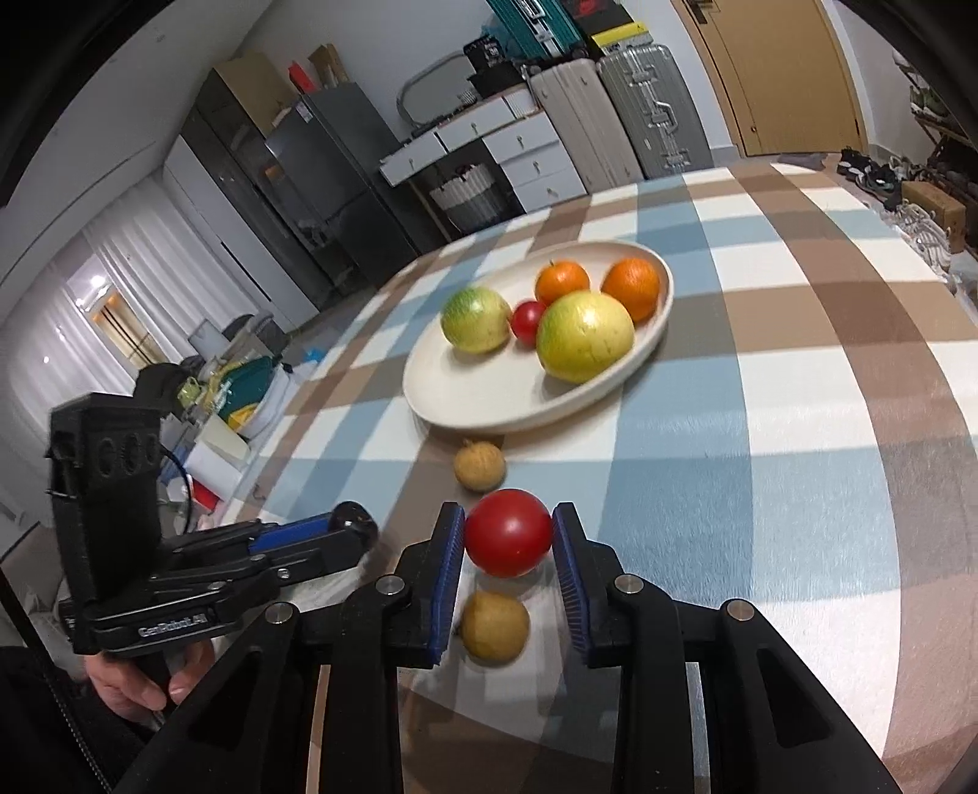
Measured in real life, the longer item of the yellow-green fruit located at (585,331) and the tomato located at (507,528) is the yellow-green fruit.
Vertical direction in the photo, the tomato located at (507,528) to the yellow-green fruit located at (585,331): up.
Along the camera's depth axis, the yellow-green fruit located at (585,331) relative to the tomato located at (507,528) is farther.
